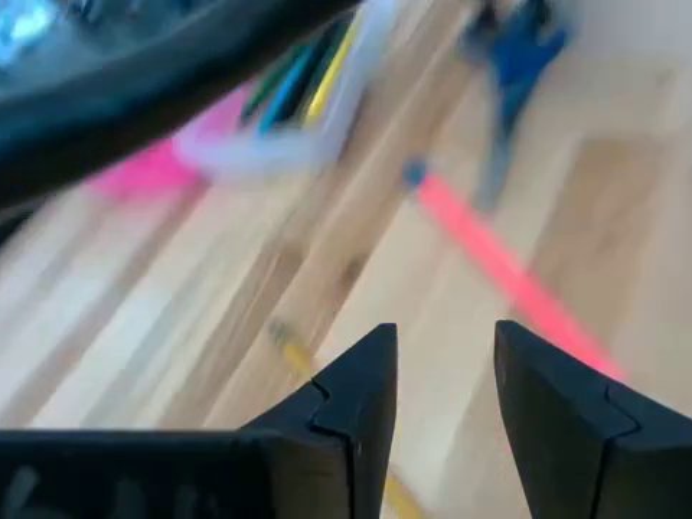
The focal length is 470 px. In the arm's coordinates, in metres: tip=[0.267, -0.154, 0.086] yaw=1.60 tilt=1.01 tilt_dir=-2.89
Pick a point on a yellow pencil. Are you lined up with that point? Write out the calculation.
Yellow pencil: pixel (397, 495)
Going straight down, the gripper lands at: (515, 449)
Gap right in the picture ≈ -0.051 m
Gap up in the picture ≈ -0.014 m
Picture right, in the arm's axes = (cos(yaw), sin(yaw)) = (cos(1.60), sin(1.60)) = (-0.029, 1.000)
Picture up, in the arm's axes = (-sin(yaw), cos(yaw)) = (-1.000, -0.029)
Move = gap right × picture right + gap up × picture up = -0.051 × (-0.029, 1.000) + (-0.014) × (-1.000, -0.029) = (0.015, -0.051) m
Target = tip + move = (0.267, -0.154) + (0.015, -0.051) = (0.282, -0.205) m
Length of the move = √(0.015² + (-0.051)²) = 0.053 m
Lined up (within 0.02 m)? 0.053 ≥ 0.02, so no
